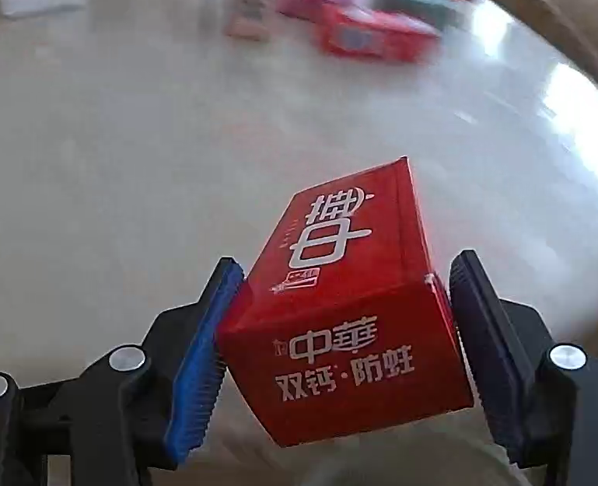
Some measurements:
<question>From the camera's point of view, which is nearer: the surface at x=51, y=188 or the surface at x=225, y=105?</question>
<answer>I'd say the surface at x=51, y=188.</answer>
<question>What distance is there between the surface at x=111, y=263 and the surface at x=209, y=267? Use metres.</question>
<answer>Looks like 0.050 m.</answer>
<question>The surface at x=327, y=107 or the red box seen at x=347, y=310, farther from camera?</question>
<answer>The more distant is the surface at x=327, y=107.</answer>
